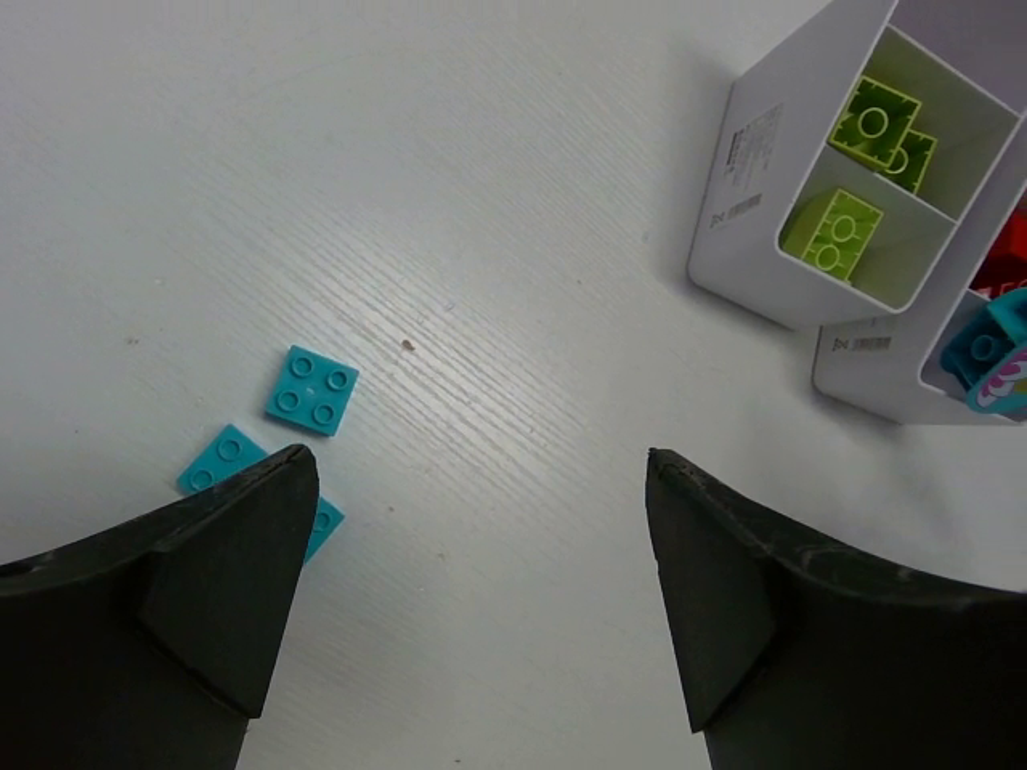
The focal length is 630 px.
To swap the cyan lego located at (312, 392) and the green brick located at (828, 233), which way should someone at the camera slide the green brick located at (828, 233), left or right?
left
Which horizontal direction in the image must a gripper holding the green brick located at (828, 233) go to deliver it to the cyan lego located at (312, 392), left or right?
left
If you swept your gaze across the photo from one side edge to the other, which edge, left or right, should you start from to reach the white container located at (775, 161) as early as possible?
right
